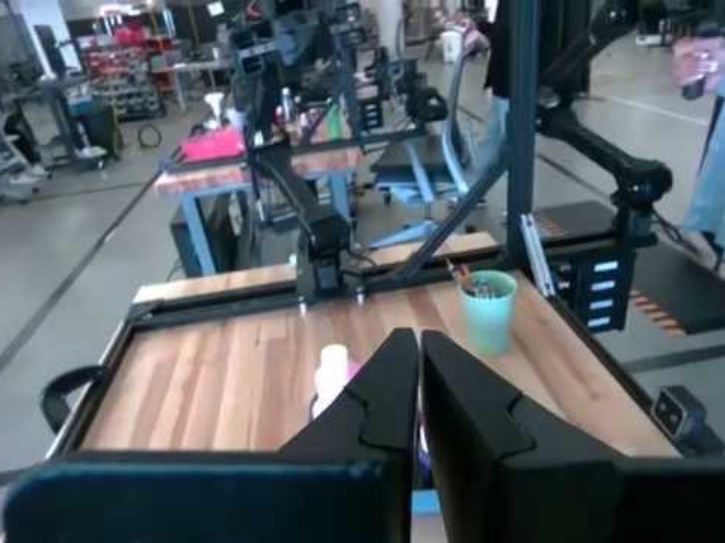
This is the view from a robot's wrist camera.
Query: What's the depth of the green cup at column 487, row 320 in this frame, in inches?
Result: approximately 27 inches
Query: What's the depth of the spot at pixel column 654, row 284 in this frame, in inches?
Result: approximately 92 inches
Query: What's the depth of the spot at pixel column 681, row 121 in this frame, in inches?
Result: approximately 153 inches
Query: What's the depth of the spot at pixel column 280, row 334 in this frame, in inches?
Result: approximately 33 inches
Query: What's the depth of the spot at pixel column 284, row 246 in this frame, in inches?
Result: approximately 112 inches
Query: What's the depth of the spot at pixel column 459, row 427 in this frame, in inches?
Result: approximately 3 inches
